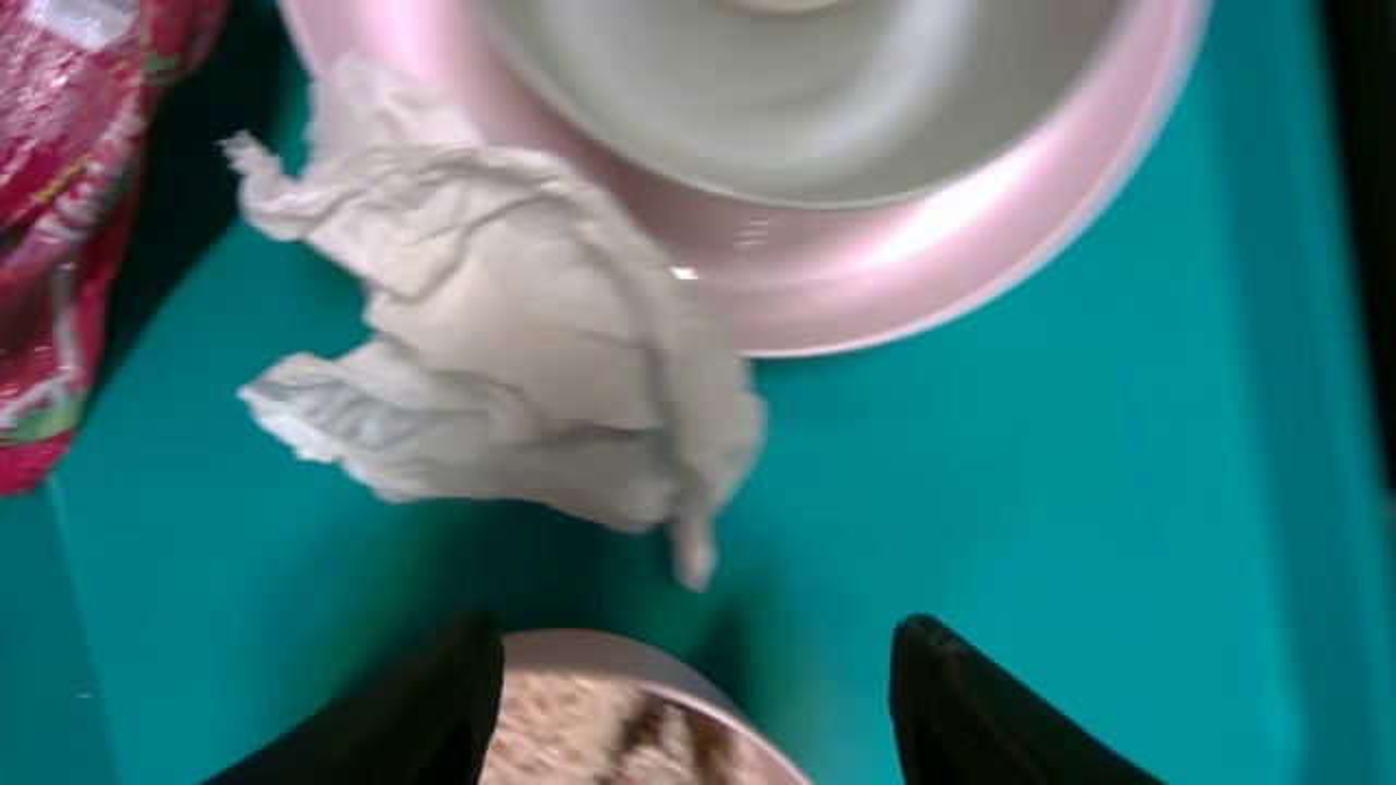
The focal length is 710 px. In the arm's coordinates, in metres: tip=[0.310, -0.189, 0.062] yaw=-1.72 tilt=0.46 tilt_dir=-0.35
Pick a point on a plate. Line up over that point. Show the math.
Plate: at (825, 282)
Spot straight below the gripper: (668, 545)
Error right in the image ≈ 0.034 m
Error up in the image ≈ 0.057 m
Image right, in the arm's axes = (cos(yaw), sin(yaw)) = (cos(-1.72), sin(-1.72)) = (-0.149, -0.989)
Image up, in the arm's axes = (-sin(yaw), cos(yaw)) = (0.989, -0.149)
Move = error right * image right + error up * image up = 0.034 * (-0.149, -0.989) + 0.057 * (0.989, -0.149) = (0.051, -0.042) m
New position = tip + move = (0.310, -0.189) + (0.051, -0.042) = (0.361, -0.231) m
Distance to move = sqrt(0.051^2 + (-0.042)^2) = 0.066 m
Lined up before the move (within 0.02 m)? 0.066 >= 0.02, so no
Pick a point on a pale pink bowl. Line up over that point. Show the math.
Pale pink bowl: at (583, 653)
Spot straight below the gripper: (668, 545)
Error right in the image ≈ -0.017 m
Error up in the image ≈ -0.021 m
Image right, in the arm's axes = (cos(yaw), sin(yaw)) = (cos(-1.72), sin(-1.72)) = (-0.149, -0.989)
Image up, in the arm's axes = (-sin(yaw), cos(yaw)) = (0.989, -0.149)
Move = error right * image right + error up * image up = -0.017 * (-0.149, -0.989) + (-0.021) * (0.989, -0.149) = (-0.018, 0.020) m
New position = tip + move = (0.310, -0.189) + (-0.018, 0.020) = (0.292, -0.169) m
Distance to move = sqrt((-0.018)^2 + 0.020^2) = 0.027 m
Lined up before the move (within 0.02 m)? 0.027 >= 0.02, so no
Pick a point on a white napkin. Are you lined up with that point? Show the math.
White napkin: at (546, 384)
Spot straight below the gripper: (668, 545)
Error right in the image ≈ -0.022 m
Error up in the image ≈ 0.034 m
Image right, in the arm's axes = (cos(yaw), sin(yaw)) = (cos(-1.72), sin(-1.72)) = (-0.149, -0.989)
Image up, in the arm's axes = (-sin(yaw), cos(yaw)) = (0.989, -0.149)
Move = error right * image right + error up * image up = -0.022 * (-0.149, -0.989) + 0.034 * (0.989, -0.149) = (0.037, 0.017) m
New position = tip + move = (0.310, -0.189) + (0.037, 0.017) = (0.347, -0.172) m
Distance to move = sqrt(0.037^2 + 0.017^2) = 0.041 m
Lined up (within 0.02 m)? 0.041 >= 0.02, so no
